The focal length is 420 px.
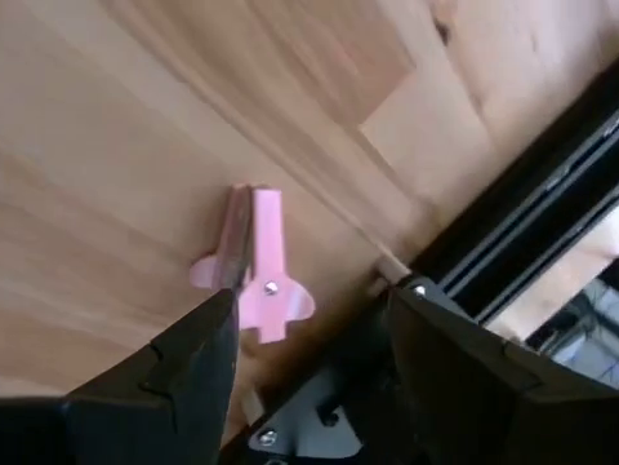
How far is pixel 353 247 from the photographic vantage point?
212 mm

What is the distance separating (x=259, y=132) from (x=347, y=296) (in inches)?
4.41

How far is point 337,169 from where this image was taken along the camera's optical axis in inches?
7.12

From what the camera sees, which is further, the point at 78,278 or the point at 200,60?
the point at 78,278

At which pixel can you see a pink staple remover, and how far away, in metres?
[259,266], 0.145 metres

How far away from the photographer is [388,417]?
0.612ft

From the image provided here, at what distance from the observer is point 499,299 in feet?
0.860

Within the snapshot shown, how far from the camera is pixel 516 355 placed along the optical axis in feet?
0.234

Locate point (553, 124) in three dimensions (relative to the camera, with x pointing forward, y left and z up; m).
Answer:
(0.228, -0.129, 0.057)

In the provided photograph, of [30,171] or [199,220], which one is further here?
[199,220]

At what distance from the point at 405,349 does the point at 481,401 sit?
0.028m

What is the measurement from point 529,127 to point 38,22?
21.9 centimetres

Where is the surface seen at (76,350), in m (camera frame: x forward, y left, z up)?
(0.170, 0.099, -0.050)

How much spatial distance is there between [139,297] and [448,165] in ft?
0.516

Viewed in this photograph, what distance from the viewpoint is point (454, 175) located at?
21.7 cm

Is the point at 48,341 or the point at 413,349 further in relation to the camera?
the point at 48,341

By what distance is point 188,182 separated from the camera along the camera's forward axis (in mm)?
153

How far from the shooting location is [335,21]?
14.5cm
